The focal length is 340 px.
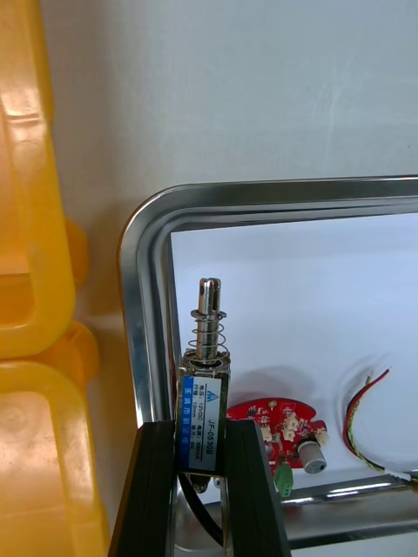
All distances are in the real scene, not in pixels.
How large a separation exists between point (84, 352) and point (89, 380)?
0.031 meters

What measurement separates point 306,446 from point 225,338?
0.100 m

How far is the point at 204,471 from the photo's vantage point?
0.092 meters

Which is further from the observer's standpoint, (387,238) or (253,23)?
(387,238)

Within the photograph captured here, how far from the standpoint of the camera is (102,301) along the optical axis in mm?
210

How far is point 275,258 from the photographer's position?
0.699ft

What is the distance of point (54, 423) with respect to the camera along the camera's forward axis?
153mm

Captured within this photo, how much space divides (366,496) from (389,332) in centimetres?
13.5

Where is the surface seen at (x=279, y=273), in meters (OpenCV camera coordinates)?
(0.050, 0.002, 0.216)

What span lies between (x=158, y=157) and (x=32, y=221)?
3.41 inches

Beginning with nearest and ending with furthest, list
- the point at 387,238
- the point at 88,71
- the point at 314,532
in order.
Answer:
the point at 88,71
the point at 387,238
the point at 314,532

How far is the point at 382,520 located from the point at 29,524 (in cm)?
25.8

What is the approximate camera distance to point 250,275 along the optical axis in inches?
8.43

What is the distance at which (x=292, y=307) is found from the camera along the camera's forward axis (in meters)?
0.223

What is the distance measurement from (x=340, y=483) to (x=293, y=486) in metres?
0.039

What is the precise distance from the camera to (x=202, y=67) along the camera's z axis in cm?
18.3

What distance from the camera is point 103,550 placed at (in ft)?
0.575

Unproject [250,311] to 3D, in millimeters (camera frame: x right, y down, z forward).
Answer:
(32, 26, 220)

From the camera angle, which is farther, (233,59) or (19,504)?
(19,504)

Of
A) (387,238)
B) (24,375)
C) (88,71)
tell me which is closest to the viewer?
(24,375)

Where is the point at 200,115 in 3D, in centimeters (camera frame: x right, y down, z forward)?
(0.0, -8.6, 18.9)

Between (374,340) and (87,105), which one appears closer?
(87,105)

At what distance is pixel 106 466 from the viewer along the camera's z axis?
239 millimetres
